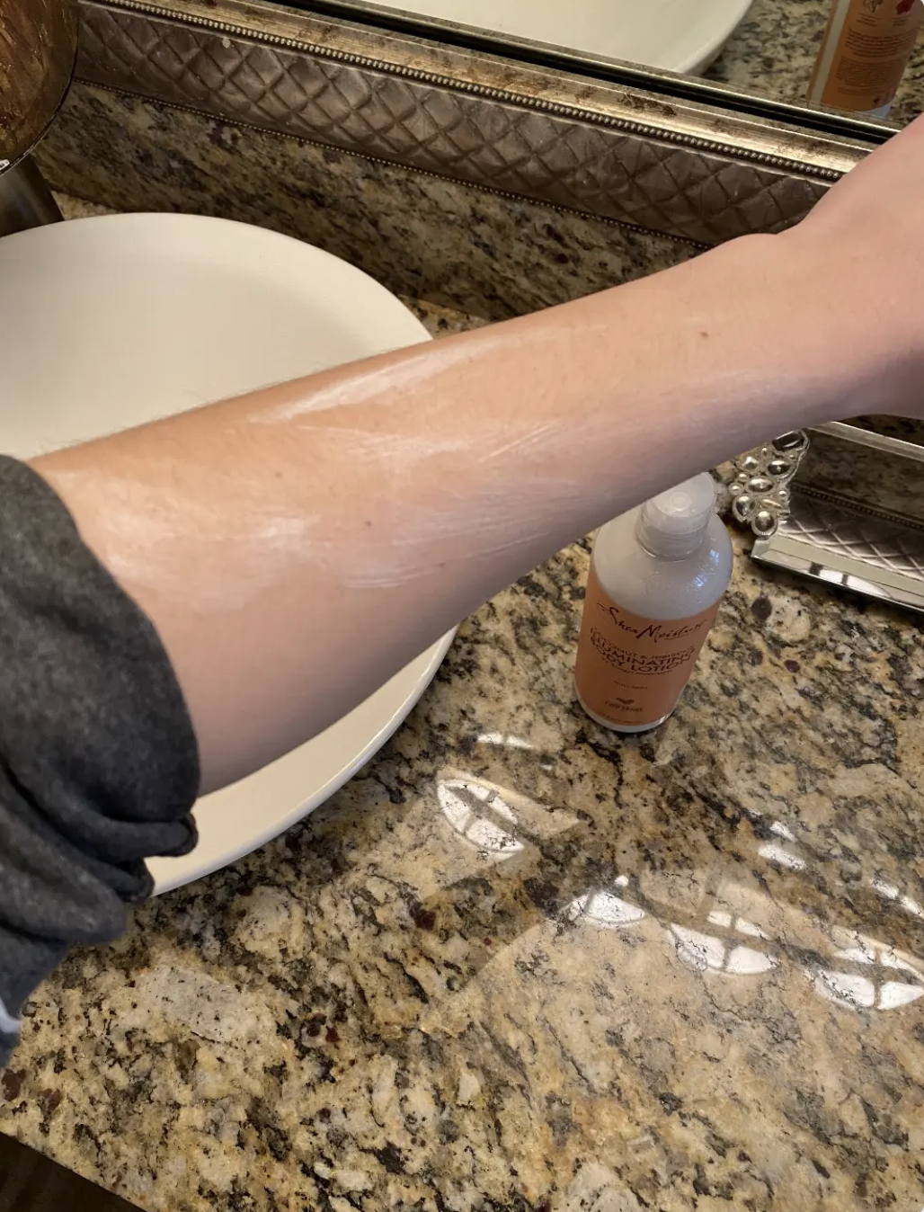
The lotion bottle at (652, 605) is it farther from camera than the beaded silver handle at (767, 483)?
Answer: no
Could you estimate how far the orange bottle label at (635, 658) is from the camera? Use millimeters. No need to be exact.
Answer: 630 mm
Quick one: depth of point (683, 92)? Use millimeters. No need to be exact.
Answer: 671 mm
